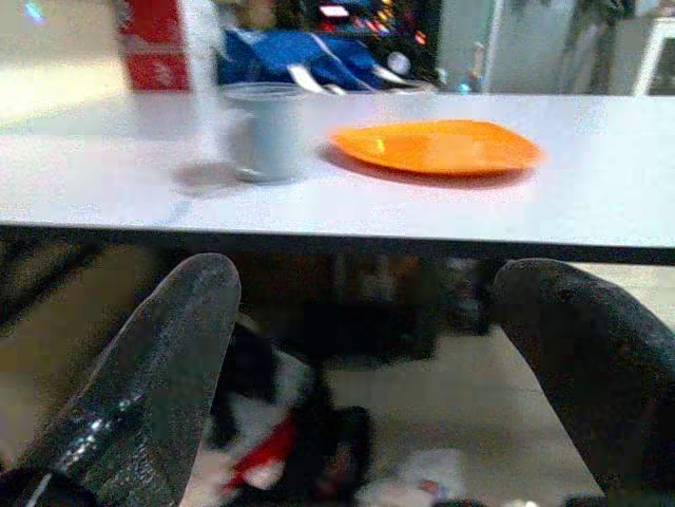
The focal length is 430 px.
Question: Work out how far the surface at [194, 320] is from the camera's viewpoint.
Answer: Around 7.4 centimetres.

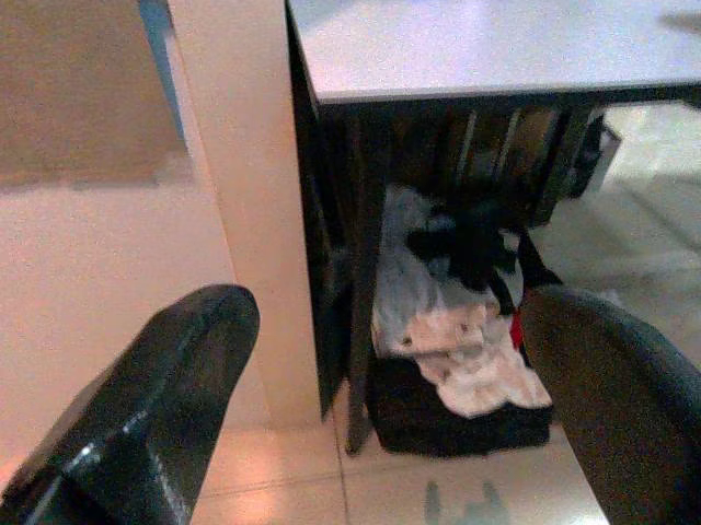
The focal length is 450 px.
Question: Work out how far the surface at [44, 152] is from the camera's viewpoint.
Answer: Around 41.4 centimetres.

